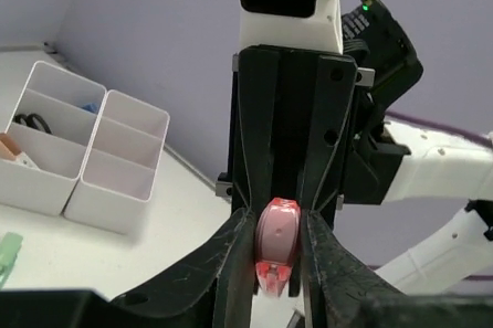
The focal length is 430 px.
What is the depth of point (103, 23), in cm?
88.9
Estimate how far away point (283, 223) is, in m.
0.13
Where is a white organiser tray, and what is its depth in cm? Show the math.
Position in the image: (96, 161)
Edges: (61, 213), (99, 84)
Apparent size = sqrt((99 - 61)^2 + (213 - 84)^2) = 134 px
Real size: about 18.8 cm
Depth = focal length * real size / apparent size = 430 * 18.8 / 134 = 60.3 cm
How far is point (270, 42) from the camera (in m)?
0.24
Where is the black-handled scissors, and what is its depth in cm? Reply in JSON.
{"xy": [32, 120], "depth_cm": 55.0}
